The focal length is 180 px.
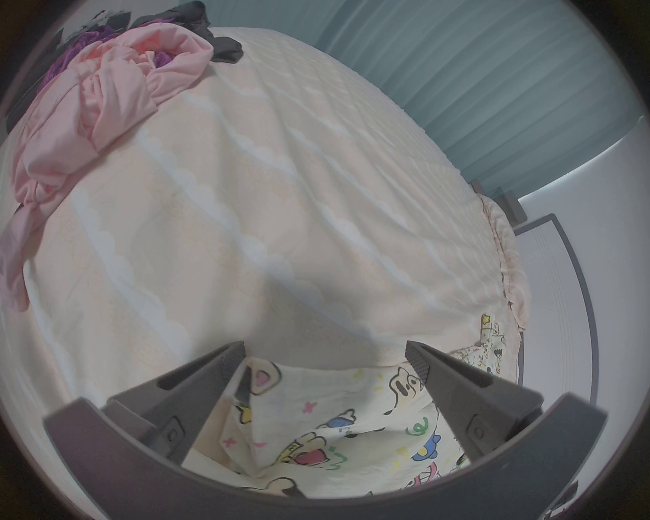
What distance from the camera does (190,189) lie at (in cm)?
10.4

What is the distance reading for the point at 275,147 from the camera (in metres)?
0.152

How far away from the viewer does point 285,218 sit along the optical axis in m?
0.133

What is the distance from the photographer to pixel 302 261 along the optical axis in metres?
0.128

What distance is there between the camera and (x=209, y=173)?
0.114 m

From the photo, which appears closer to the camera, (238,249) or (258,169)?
(238,249)

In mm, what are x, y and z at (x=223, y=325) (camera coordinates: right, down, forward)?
(-58, 38, 89)

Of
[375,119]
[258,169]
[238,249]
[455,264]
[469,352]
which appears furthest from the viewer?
[375,119]

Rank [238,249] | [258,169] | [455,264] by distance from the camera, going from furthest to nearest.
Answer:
[455,264], [258,169], [238,249]

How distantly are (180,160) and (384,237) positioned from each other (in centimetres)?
20.7

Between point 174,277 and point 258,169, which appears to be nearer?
point 174,277

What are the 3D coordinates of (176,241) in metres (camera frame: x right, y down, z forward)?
(-0.095, -0.012, 0.092)

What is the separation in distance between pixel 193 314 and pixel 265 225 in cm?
7.7

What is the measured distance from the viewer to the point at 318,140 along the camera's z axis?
7.61 inches

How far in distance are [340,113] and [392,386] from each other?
39.6cm

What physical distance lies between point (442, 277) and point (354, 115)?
340 millimetres

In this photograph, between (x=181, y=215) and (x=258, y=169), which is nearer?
(x=181, y=215)

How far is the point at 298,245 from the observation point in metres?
0.131

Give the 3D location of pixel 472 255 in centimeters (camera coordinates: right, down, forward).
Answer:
(36.3, -1.0, 34.9)

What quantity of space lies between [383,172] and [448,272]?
0.188m

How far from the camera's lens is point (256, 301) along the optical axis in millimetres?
103

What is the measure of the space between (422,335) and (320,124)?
299mm

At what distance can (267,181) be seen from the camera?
0.136 metres
